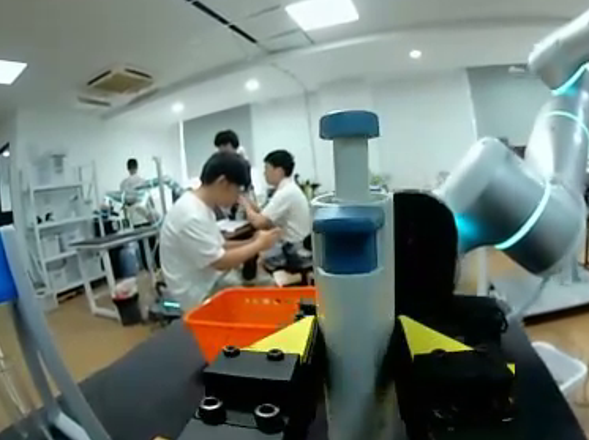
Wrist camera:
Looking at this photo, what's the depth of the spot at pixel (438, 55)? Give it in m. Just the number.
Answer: 3.898
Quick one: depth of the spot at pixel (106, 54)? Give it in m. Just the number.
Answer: 2.833
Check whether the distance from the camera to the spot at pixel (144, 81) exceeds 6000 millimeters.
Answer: no
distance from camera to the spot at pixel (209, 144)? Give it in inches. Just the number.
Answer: 243.2
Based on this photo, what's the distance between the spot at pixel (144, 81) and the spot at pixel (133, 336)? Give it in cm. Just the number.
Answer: 311.5
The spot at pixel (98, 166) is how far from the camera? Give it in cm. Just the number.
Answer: 476.2
